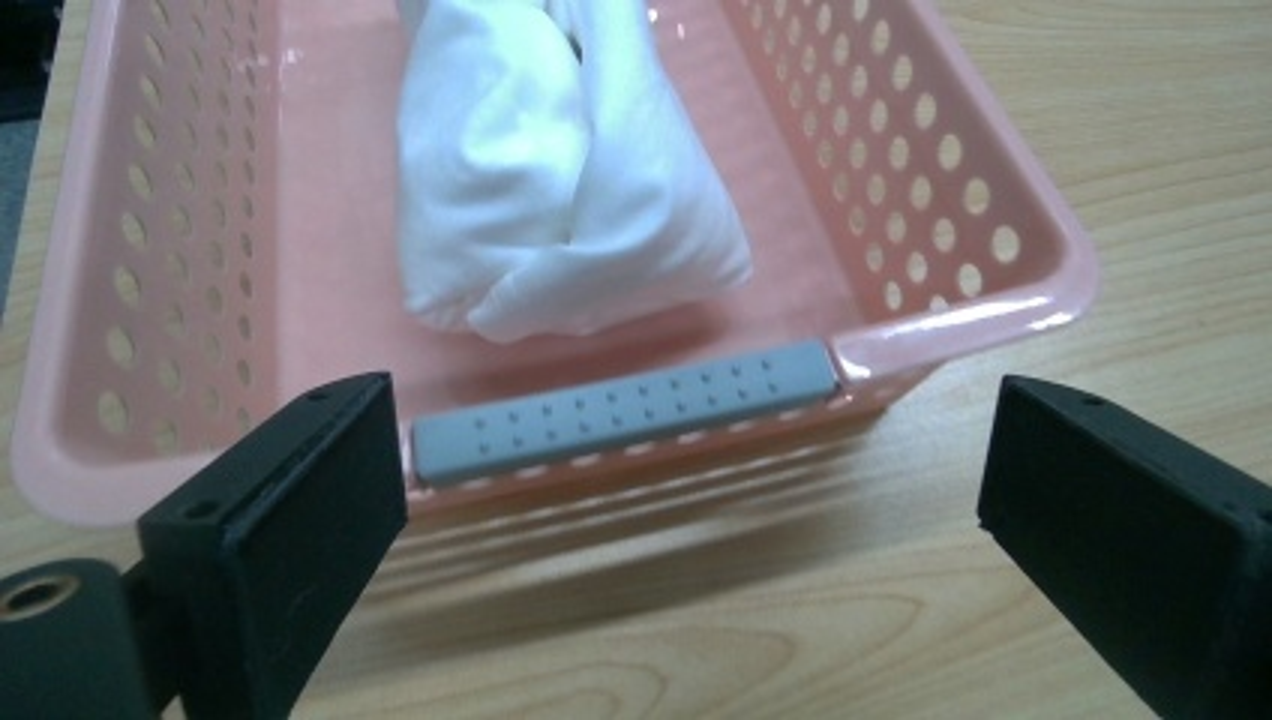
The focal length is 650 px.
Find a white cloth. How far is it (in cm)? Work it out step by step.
Pixel: (571, 232)
Edges: (400, 171), (712, 171)
Size in pixels = 712 - 400 = 312 px
Real size: about 8.2 cm
Distance from the camera = focal length * real size / size in pixels = 650 * 8.2 / 312 = 17.1 cm
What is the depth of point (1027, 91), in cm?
28.2
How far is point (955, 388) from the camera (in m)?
0.217
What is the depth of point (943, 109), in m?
0.172
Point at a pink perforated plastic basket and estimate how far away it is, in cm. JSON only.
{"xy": [223, 292], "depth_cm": 18.2}
